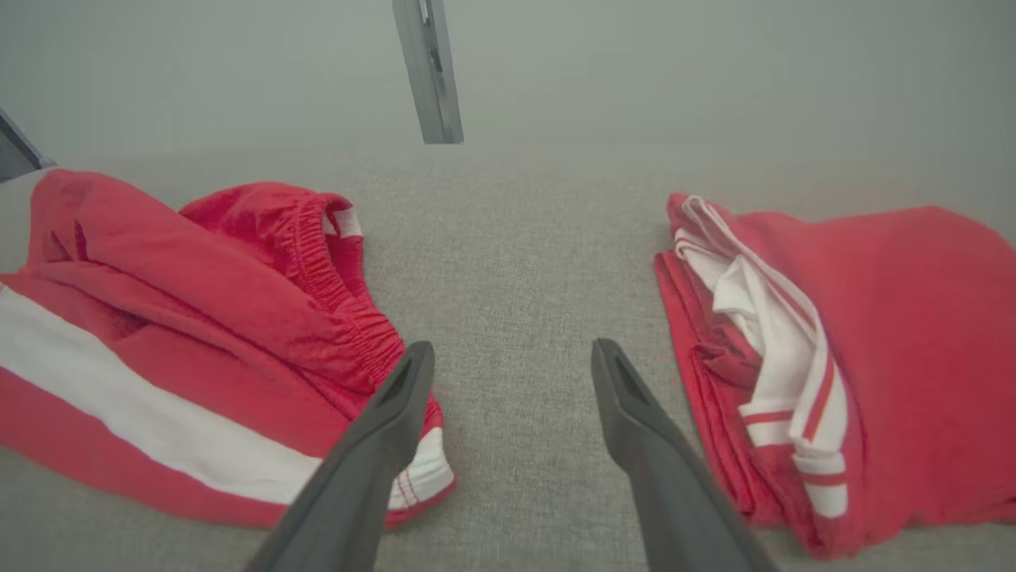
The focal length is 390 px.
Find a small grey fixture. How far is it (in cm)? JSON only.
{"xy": [421, 22], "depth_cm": 55.0}
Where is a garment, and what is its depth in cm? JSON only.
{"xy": [202, 348], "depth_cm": 16.3}
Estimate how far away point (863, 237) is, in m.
0.188
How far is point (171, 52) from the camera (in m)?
0.629
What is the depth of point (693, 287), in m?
0.194
